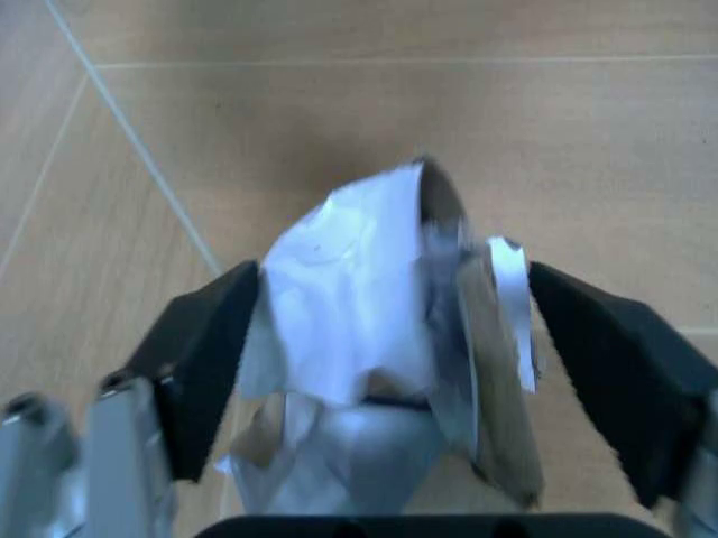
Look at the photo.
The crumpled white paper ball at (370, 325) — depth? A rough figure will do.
About 4 inches
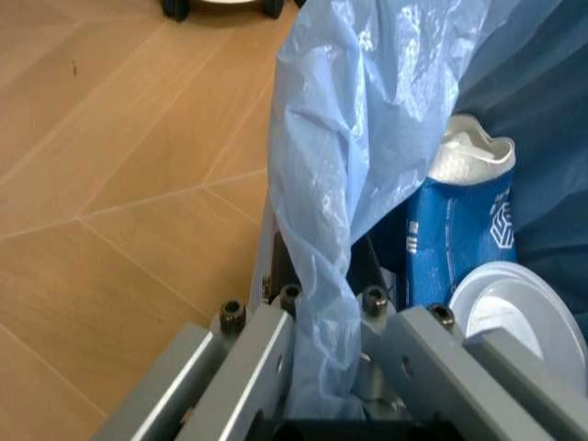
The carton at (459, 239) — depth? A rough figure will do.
About 7 inches
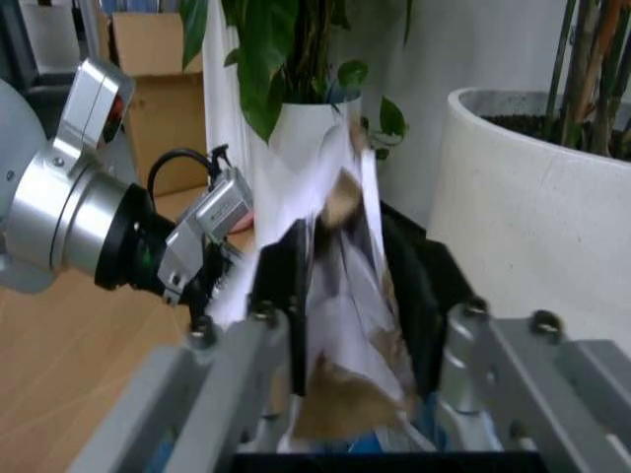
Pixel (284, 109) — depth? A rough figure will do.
About 35 inches
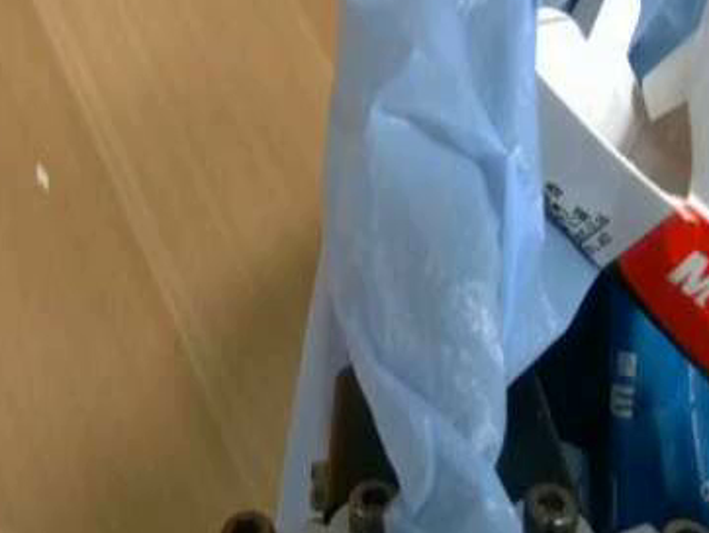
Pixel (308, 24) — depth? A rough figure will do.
About 18 inches
